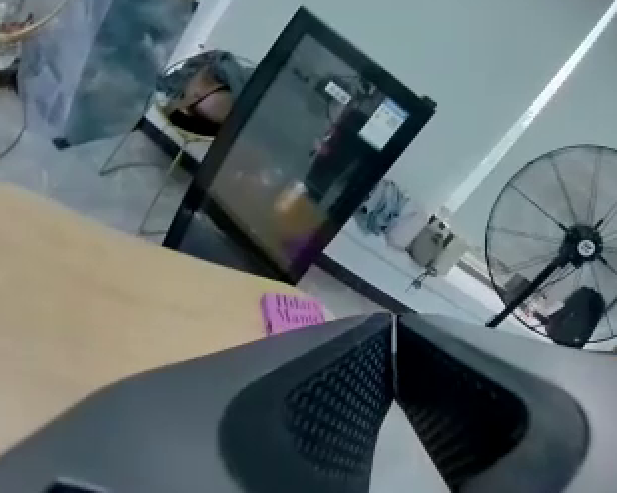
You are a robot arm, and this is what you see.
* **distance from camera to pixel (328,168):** 711 mm
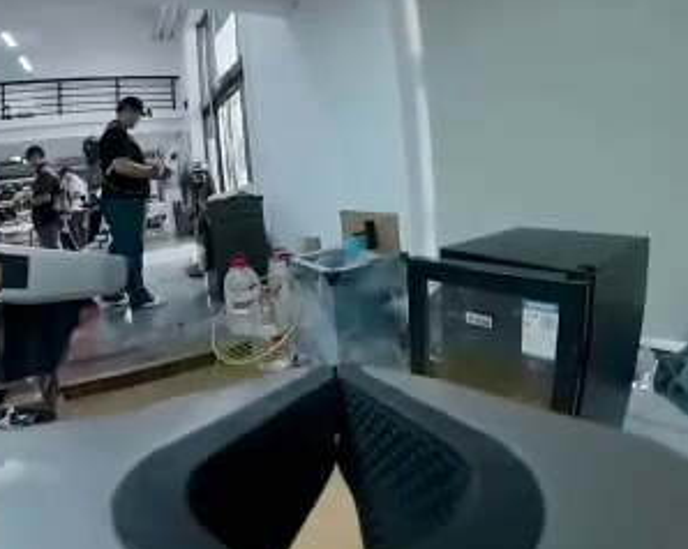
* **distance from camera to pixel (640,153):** 1049 mm
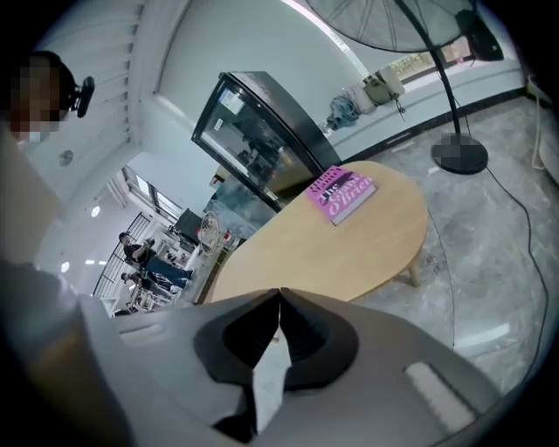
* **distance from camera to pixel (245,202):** 1666 mm
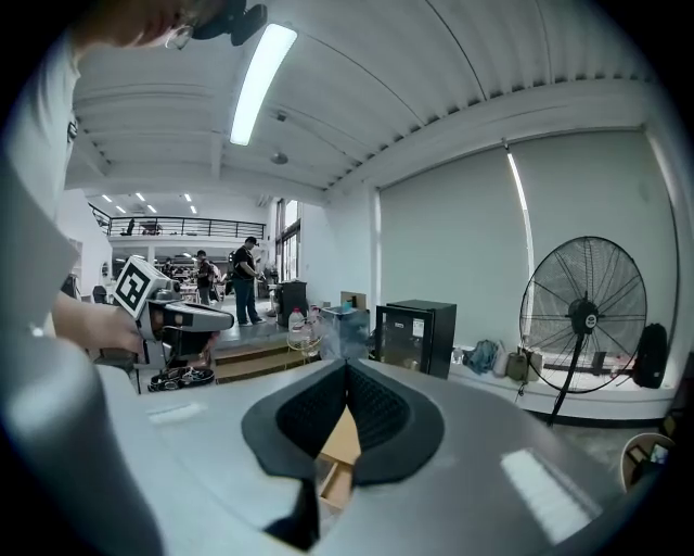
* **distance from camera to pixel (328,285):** 3133 mm
